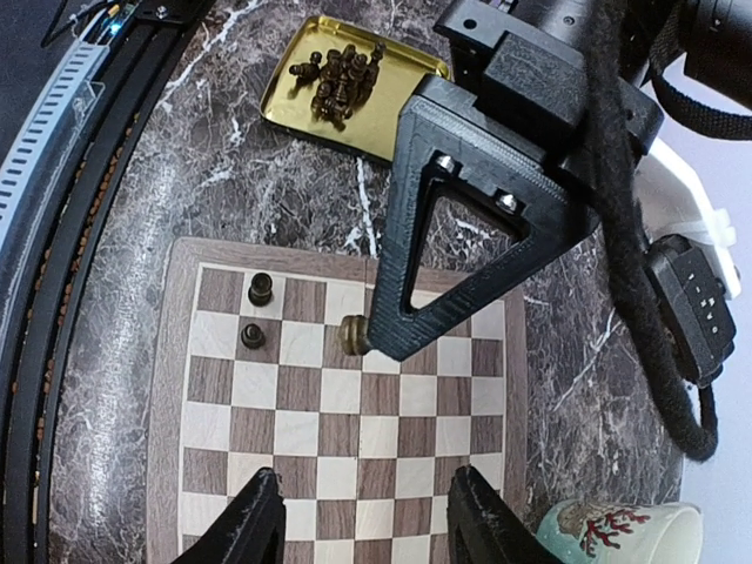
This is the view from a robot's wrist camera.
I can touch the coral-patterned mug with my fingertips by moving 18.2 cm to the right, 21.1 cm down and 8.0 cm forward.
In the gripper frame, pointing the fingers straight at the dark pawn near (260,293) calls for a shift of 7.0 cm to the left and 3.0 cm down.
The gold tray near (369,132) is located 33.8 cm from the end effector's fingertips.
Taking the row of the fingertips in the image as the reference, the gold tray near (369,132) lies above it.
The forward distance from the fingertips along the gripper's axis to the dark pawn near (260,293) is 16.7 cm.
